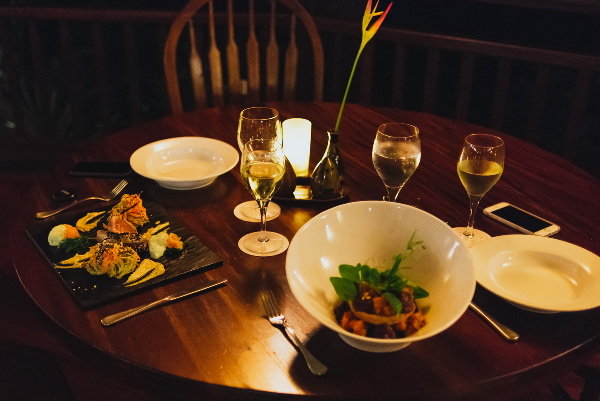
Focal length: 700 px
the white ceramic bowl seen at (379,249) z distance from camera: 1.06 meters
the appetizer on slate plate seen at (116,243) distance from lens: 1.11 meters
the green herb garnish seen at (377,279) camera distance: 0.93 meters
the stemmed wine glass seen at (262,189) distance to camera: 1.11 meters
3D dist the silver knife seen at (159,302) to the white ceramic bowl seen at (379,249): 0.34 meters
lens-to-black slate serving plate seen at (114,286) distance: 1.05 meters
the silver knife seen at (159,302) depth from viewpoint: 1.02 meters
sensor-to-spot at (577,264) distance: 1.08 meters
